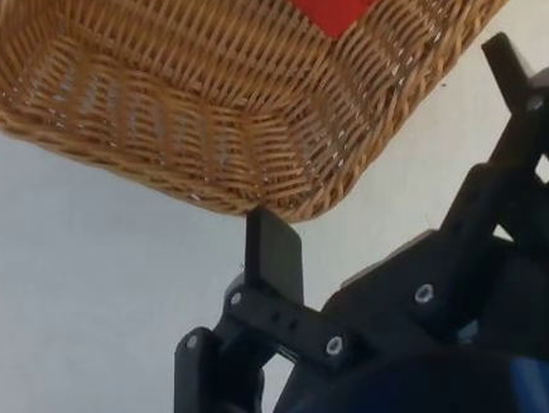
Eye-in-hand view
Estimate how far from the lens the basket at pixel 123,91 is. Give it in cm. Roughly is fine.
39 centimetres
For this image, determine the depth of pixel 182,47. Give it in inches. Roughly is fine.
15 inches
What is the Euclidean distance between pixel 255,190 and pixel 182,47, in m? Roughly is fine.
0.08 metres
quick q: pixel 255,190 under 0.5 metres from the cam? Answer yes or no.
yes
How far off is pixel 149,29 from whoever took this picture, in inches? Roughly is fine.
15 inches
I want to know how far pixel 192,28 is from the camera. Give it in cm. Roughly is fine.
38 centimetres
